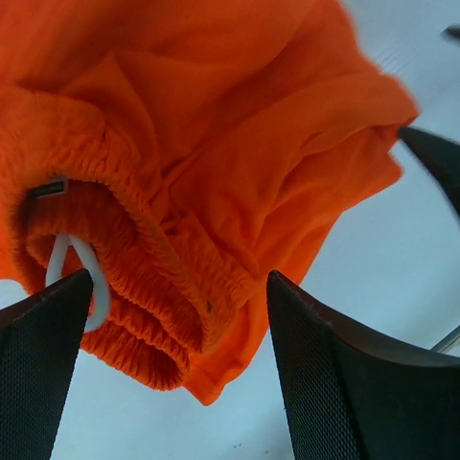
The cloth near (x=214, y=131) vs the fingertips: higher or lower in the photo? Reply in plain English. In the photo, the cloth near (x=214, y=131) appears higher than the fingertips.
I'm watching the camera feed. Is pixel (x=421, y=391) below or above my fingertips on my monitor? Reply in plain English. In the picture, pixel (x=421, y=391) is below the fingertips.
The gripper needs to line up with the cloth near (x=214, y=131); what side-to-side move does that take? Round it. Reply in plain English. 2 cm right, roughly.
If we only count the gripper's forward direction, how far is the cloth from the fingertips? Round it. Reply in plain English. 10 cm along the approach axis.
